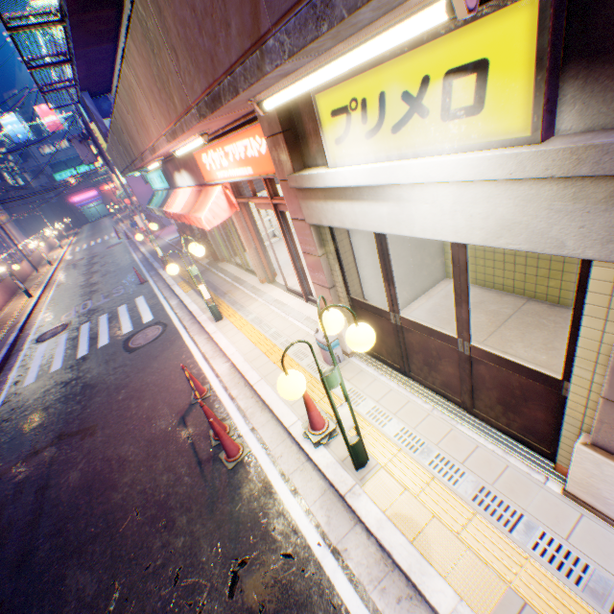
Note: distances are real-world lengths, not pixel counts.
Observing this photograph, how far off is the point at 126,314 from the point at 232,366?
7317 mm

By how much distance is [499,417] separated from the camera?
3.64 m

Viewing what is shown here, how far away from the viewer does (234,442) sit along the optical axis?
484 cm

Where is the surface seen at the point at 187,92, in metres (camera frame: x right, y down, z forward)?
(-1.31, -2.35, 3.36)

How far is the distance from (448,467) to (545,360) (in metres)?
2.26

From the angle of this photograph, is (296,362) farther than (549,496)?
Yes

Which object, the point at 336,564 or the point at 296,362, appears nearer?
the point at 336,564

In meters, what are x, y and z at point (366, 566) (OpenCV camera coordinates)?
(0.62, 2.74, 3.24)

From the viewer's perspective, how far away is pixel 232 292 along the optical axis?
10.0 m

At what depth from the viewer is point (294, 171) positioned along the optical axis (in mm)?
4156

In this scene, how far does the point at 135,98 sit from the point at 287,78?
418 cm

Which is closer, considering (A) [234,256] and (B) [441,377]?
(B) [441,377]

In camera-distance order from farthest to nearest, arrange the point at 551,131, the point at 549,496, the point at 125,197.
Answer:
the point at 125,197
the point at 549,496
the point at 551,131

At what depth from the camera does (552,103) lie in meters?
1.79

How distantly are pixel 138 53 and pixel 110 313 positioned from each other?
10.9 meters

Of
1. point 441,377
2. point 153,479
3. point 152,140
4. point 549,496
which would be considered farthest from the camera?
point 152,140

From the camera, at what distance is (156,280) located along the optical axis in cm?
1438

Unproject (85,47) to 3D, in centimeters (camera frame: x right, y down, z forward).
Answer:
(-607, -713, 843)

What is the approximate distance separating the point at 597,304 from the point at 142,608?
5.43 m

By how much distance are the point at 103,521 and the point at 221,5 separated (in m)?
6.39

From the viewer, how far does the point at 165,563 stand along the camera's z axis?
12.7ft

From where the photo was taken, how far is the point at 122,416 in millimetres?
6613

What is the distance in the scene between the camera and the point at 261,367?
246 inches
